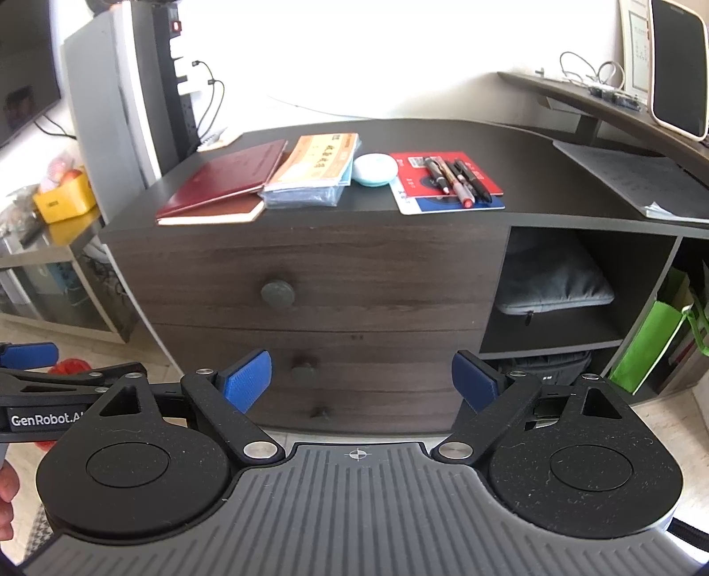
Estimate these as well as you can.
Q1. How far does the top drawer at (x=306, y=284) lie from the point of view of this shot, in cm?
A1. ~40.6 cm

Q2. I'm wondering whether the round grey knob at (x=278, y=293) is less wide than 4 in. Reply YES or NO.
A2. YES

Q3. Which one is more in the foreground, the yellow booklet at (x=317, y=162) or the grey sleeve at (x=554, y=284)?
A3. the yellow booklet

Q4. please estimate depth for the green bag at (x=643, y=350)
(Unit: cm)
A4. ~58.2 cm

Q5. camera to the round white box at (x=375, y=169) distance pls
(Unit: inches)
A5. ~14.6 in

